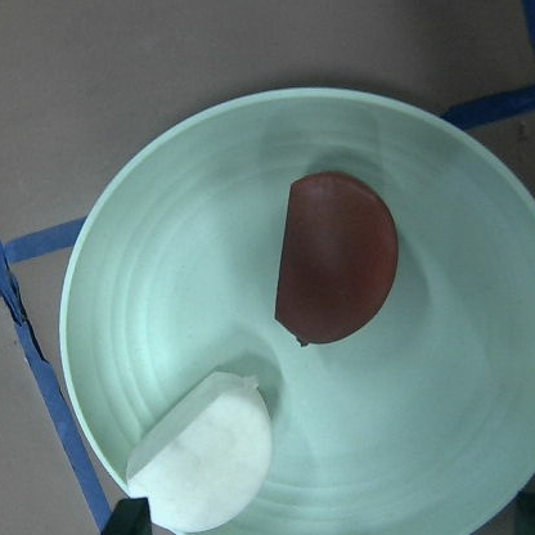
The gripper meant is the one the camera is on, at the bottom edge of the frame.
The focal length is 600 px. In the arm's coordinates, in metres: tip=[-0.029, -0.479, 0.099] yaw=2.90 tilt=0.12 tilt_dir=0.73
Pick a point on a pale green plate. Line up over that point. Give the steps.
Pale green plate: at (414, 423)
Where the gripper would land: (328, 381)
Error right in the picture: about 0.037 m
Error up in the picture: about -0.020 m
Picture right, in the arm's axes = (cos(yaw), sin(yaw)) = (cos(2.90), sin(2.90)) = (-0.971, 0.239)
Picture up, in the arm's axes = (-sin(yaw), cos(yaw)) = (-0.239, -0.971)
Move = error right * picture right + error up * picture up = 0.037 * (-0.971, 0.239) + (-0.020) * (-0.239, -0.971) = (-0.031, 0.028) m
Target = tip + move = (-0.029, -0.479) + (-0.031, 0.028) = (-0.060, -0.451) m
Length of the move = sqrt((-0.031)^2 + 0.028^2) = 0.042 m
Lined up already (within 0.02 m)? 0.042 >= 0.02, so no
